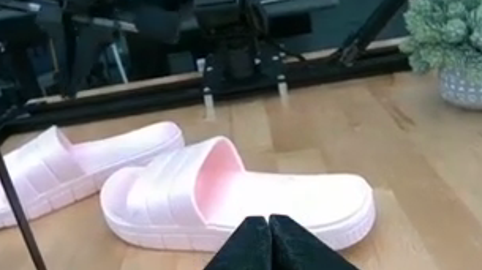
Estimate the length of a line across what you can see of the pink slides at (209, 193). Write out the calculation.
Physical size: about 23.6 cm
Edge pixels: (100, 195), (372, 192)
Apparent size = sqrt((372 - 100)^2 + (195 - 192)^2) = 272 px
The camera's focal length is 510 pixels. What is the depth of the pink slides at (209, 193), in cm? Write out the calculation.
Distance from the camera = focal length * physical size / apparent size = 510 * 23.6 / 272 = 44.2 cm
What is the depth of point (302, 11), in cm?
94.7
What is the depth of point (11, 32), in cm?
113.6
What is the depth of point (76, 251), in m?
0.445
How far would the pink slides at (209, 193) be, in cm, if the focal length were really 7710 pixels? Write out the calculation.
Distance from the camera = focal length * physical size / apparent size = 7710 * 23.6 / 272 = 669.0 cm
